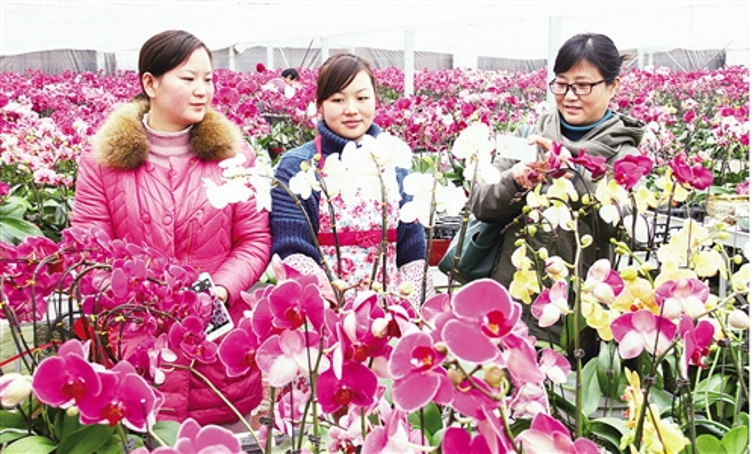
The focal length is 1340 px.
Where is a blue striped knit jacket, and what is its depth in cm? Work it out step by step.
Pixel: (297, 223)
Edge pixels: (274, 188), (425, 242)
Apparent span = √((425 − 274)² + (242 − 188)²) = 160 px
Actual span ≈ 37.5 cm
Depth = focal length × actual span / apparent span = 1340 × 37.5 / 160 = 314.1 cm
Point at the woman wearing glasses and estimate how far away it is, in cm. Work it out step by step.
Pixel: (577, 133)
Edge pixels: (507, 285), (610, 40)
Apparent span = √((610 − 507)² + (285 − 40)²) = 266 px
Actual span ≈ 63.9 cm
Depth = focal length × actual span / apparent span = 1340 × 63.9 / 266 = 321.9 cm
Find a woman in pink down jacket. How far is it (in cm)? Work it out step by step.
Pixel: (177, 203)
Edge pixels: (147, 43), (223, 421)
Apparent span = √((223 − 147)² + (421 − 43)²) = 386 px
Actual span ≈ 89.1 cm
Depth = focal length × actual span / apparent span = 1340 × 89.1 / 386 = 309.3 cm
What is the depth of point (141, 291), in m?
2.262
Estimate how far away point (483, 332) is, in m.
1.742
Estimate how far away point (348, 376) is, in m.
1.870
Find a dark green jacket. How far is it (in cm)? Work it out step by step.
Pixel: (557, 239)
Edge pixels: (492, 274), (633, 118)
Apparent span = √((633 − 492)² + (274 − 118)²) = 210 px
Actual span ≈ 49.6 cm
Depth = focal length × actual span / apparent span = 1340 × 49.6 / 210 = 316.5 cm
